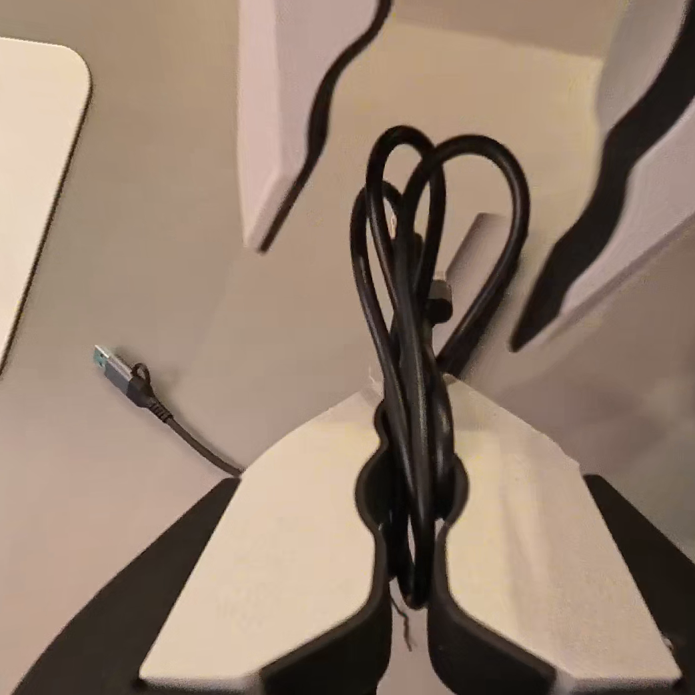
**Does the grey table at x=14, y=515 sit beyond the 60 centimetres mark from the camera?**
no

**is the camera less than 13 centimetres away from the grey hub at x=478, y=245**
no

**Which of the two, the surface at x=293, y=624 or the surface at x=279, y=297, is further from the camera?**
Between the surface at x=293, y=624 and the surface at x=279, y=297, the greater distance from the camera belongs to the surface at x=279, y=297.

